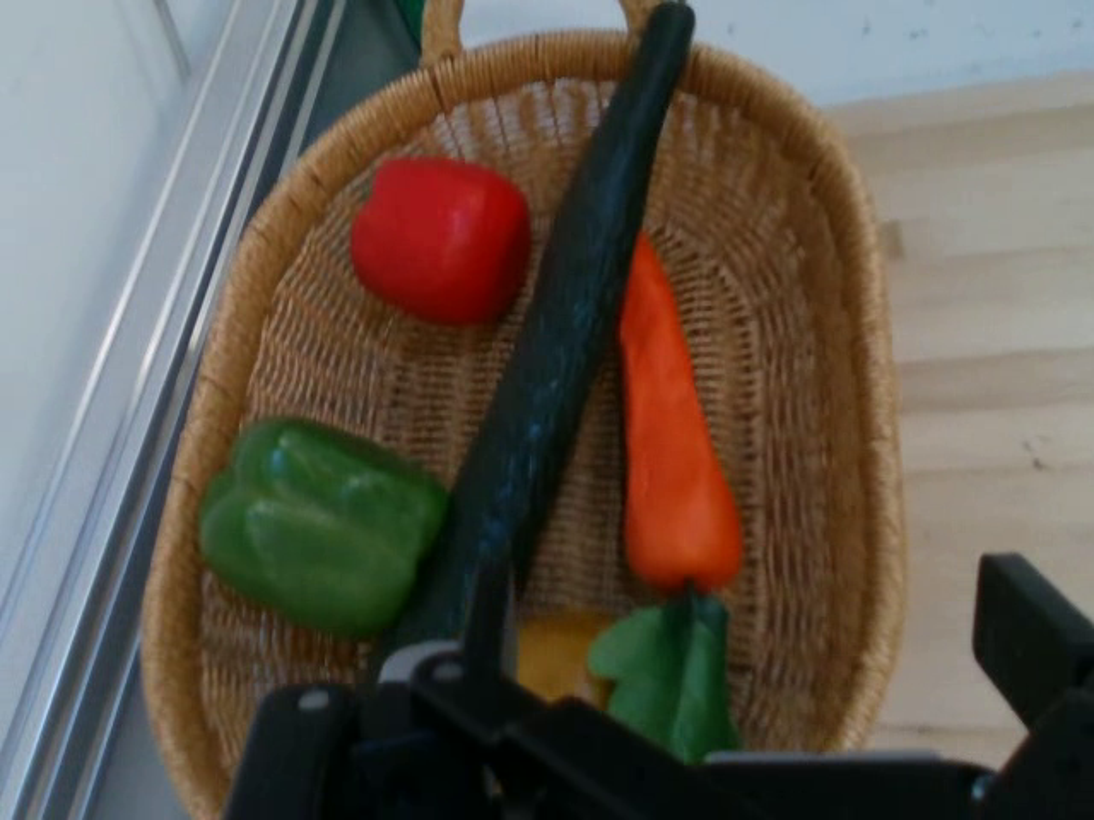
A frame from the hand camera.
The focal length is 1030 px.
Leave the leftmost of the two items and take the other. Which one gets taken, the green bell pepper at <318, 523> or the dark cucumber?
Answer: the dark cucumber
If the arm swaps the places of the dark cucumber and the green bell pepper at <318, 523>, which way does the dark cucumber travel in the image, right or left?
Answer: left
Calling sorted(objects, key=lambda o: o.y) on pixel coordinates with y pointing down, which is last, the orange carrot or the red round fruit at <441, 238>?
Answer: the orange carrot
From the camera's view, which of the two is not the leftmost: the red round fruit at <441, 238> or the orange carrot?
Answer: the orange carrot
A pointer held at the orange carrot should indicate the red round fruit at <441, 238>. Which way in the image does it aim horizontally, left or right?
Answer: left
Assuming grippers parked at each side edge of the image and the closer one picks things up, will the right gripper pick up the basket at <869, 359>?
Answer: yes
